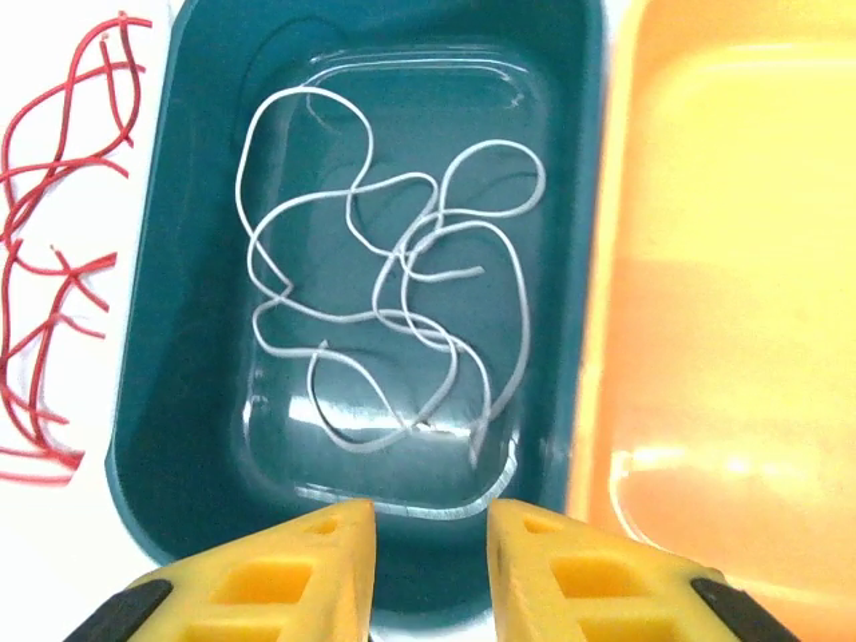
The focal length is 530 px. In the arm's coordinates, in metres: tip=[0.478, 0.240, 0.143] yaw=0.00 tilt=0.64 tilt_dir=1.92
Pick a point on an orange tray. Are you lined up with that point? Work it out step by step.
Orange tray: at (714, 440)
Spot straight below the gripper: (505, 455)
Gap right in the picture ≈ 0.081 m
Gap up in the picture ≈ 0.007 m
Picture right, in the arm's axes = (cos(yaw), sin(yaw)) = (cos(0.00), sin(0.00)) = (1.000, 0.000)
Picture up, in the arm's axes = (-sin(yaw), cos(yaw)) = (0.000, 1.000)
Move = gap right × picture right + gap up × picture up = 0.081 × (1.000, 0.000) + 0.007 × (0.000, 1.000) = (0.081, 0.007) m
Goal = tip + move = (0.478, 0.240) + (0.081, 0.007) = (0.559, 0.247) m
Distance to move = √(0.081² + 0.007²) = 0.081 m
Lined up (within 0.02 m)? 0.081 ≥ 0.02, so no
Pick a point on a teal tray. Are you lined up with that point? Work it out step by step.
Teal tray: at (221, 454)
Spot straight below the gripper: (505, 455)
Gap right in the picture ≈ -0.127 m
Gap up in the picture ≈ -0.001 m
Picture right, in the arm's axes = (cos(yaw), sin(yaw)) = (cos(0.00), sin(0.00)) = (1.000, 0.000)
Picture up, in the arm's axes = (-sin(yaw), cos(yaw)) = (0.000, 1.000)
Move = gap right × picture right + gap up × picture up = -0.127 × (1.000, 0.000) + (-0.001) × (0.000, 1.000) = (-0.127, -0.001) m
Goal = tip + move = (0.478, 0.240) + (-0.127, -0.001) = (0.351, 0.239) m
Distance to move = √((-0.127)² + (-0.001)²) = 0.127 m
Lined up (within 0.02 m)? 0.127 ≥ 0.02, so no
